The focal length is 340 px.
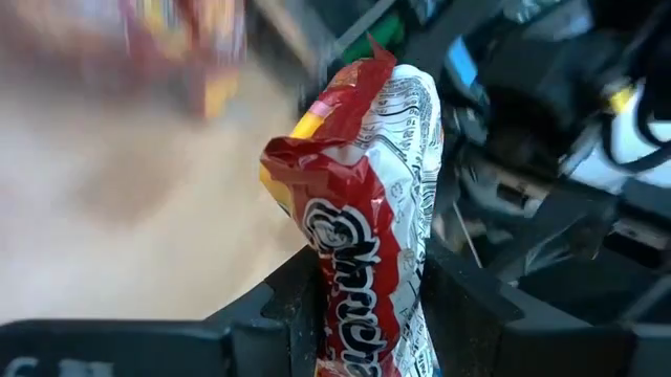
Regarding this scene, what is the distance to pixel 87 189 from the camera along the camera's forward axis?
22.0 centimetres

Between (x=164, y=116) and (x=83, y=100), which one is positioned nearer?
(x=83, y=100)

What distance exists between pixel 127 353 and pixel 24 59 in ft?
0.920

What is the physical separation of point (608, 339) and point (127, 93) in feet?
1.051

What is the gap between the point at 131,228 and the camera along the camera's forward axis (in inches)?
9.11

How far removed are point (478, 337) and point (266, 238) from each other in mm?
278

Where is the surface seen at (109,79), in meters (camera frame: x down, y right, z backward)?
(-0.088, -0.179, -0.262)

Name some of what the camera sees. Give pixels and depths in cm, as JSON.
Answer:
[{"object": "packet", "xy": [366, 230], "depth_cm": 7.8}]

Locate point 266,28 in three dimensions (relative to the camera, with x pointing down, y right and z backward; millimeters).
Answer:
(-219, -96, -453)

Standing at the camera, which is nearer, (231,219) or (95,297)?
(95,297)

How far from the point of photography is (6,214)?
0.602ft

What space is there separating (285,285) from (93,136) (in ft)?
0.777

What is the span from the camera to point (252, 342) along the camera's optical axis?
0.139 feet

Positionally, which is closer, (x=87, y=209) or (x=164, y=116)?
(x=87, y=209)

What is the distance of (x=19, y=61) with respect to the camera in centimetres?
21.8

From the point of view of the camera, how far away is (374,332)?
0.089 m

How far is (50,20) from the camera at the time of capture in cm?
24.3

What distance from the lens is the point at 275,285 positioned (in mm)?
73
